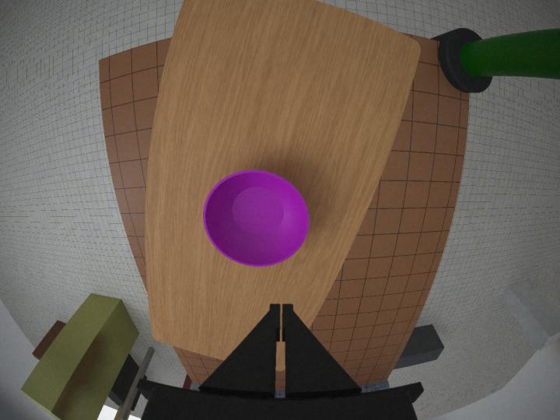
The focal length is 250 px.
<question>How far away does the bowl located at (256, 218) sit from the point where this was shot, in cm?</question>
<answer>32</answer>
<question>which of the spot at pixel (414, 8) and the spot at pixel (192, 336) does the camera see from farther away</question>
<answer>spot at pixel (414, 8)</answer>
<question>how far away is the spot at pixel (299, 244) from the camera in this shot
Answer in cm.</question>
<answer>30</answer>
